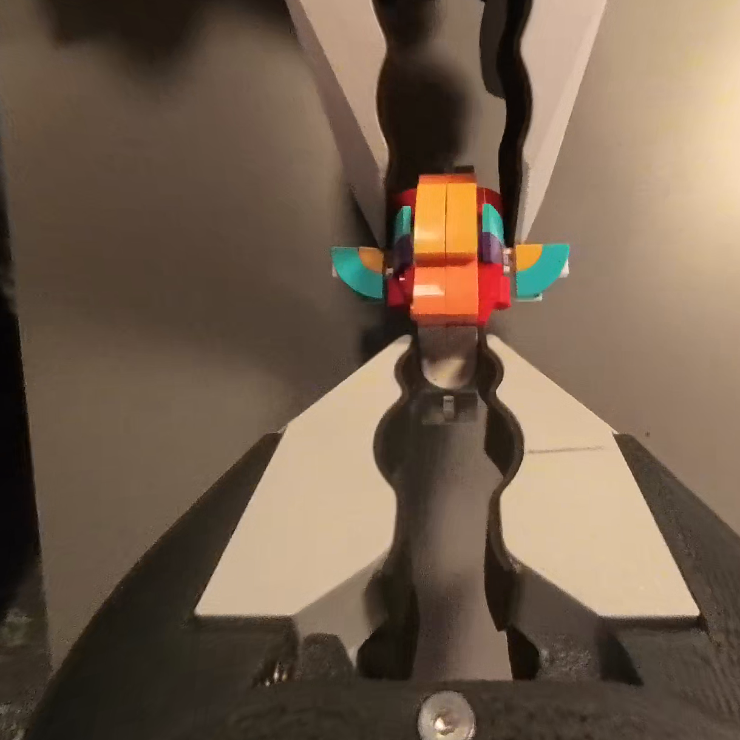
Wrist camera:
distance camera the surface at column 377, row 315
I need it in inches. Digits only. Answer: 6.8
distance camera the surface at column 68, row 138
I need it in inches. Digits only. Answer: 8.6
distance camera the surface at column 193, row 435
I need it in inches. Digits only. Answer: 7.1
